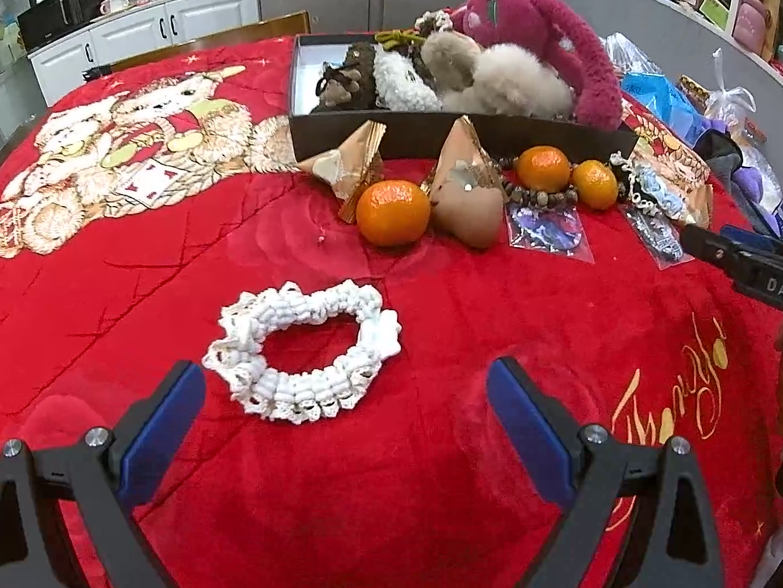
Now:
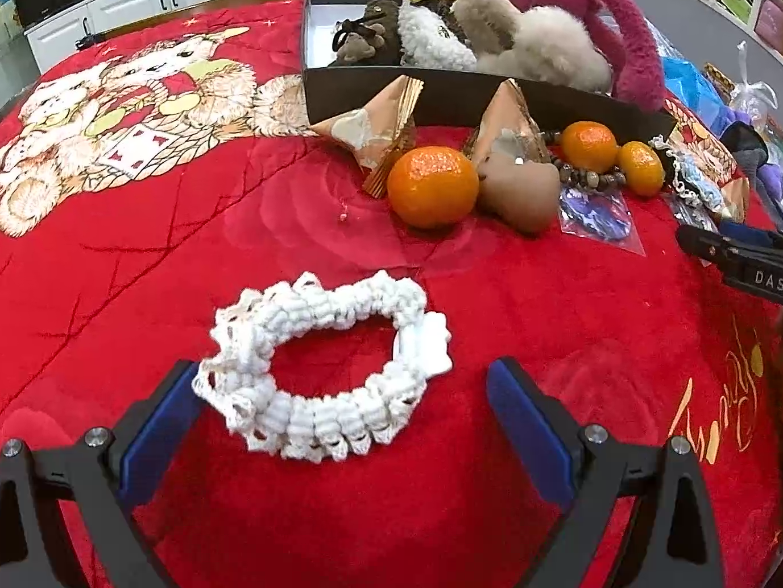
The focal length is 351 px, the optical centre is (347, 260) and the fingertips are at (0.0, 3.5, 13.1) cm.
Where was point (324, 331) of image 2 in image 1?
[303, 325]
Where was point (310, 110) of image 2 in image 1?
[296, 150]
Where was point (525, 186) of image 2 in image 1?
[470, 210]
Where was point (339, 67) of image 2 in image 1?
[318, 113]
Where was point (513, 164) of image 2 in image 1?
[463, 191]
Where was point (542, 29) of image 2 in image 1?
[497, 66]
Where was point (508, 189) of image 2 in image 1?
[456, 213]
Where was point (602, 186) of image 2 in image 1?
[552, 204]
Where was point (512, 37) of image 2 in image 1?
[472, 75]
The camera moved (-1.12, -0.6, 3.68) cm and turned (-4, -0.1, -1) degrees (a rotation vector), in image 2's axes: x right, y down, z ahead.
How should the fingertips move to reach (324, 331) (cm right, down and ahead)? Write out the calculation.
In image 1: (303, 325)
Lens distortion: small
Without the rotation = (303, 325) rotated by (4, 0.1, 1) degrees = (303, 299)
Shift in y = 299 − 331 = -32 px
Pixels from centre = 299 − 260 = 39 px
Depth = (focal length × move down − pixels from centre × move ahead) / shift = (351 × (-0.6) − 39 × 3.68) / (-32) = (-210.6 − 143.52) / (-32) = -354.12 / (-32) = 11.1 cm
Right of the camera = (x − centre x) × depth / focal length = (324 − 347) × 11.1 / 351 = -0.7 cm
Down from the camera = (y − centre y) × depth / focal length = (331 − 260) × 11.1 / 351 = 2.2 cm
Offset = (right, down, depth) − fingertips = (-0.7, 2.2, 11.1) − (0.0, 3.5, 13.1) = (-0.7, -1.3, -2.0) cm
If I closed now, would that point be between the fingertips? maybe
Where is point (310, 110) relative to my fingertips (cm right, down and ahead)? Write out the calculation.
In image 1: (296, 150)
Lens distortion: small
Without the rotation = (296, 150) rotated by (4, 0.1, 1) degrees = (298, 122)
Shift in x = 298 − 310 = -12 px
Pixels from centre = 298 − 347 = -49 px
Depth = (focal length × move right − pixels from centre × move ahead) / shift = (351 × (-1.12) − (-49) × 3.68) / (-12) = (-393.12 − (-180.32)) / (-12) = -212.8 / (-12) = 17.7 cm
Right of the camera ≈ -2.0 cm
Down from the camera ≈ -8.1 cm
Offset = (right, down, depth) − fingertips = (-2.0, -8.1, 17.7) − (0.0, 3.5, 13.1) = (-2.0, -11.6, 4.6) cm
If I closed now, would that point be between the fingertips? no
